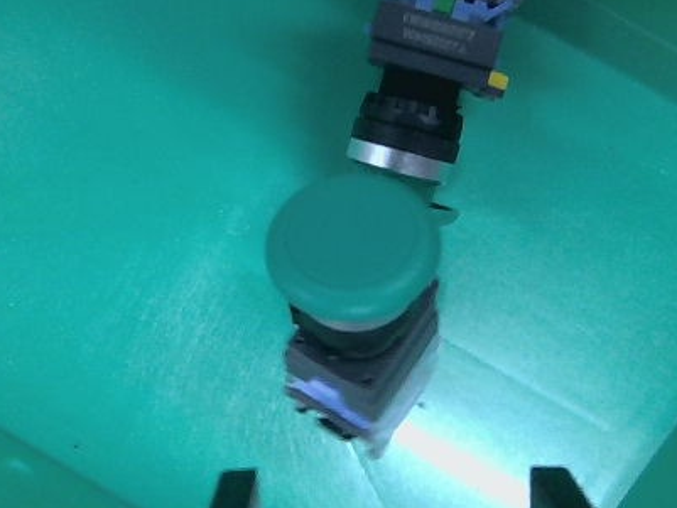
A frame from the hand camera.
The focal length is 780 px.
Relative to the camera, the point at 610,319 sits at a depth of 0.24 m.
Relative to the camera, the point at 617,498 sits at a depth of 0.25 m.
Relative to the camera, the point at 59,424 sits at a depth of 0.26 m.
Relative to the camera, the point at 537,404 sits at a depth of 0.24 m.
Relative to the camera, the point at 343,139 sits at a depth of 0.23 m.
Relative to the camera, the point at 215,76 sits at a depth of 0.23 m.
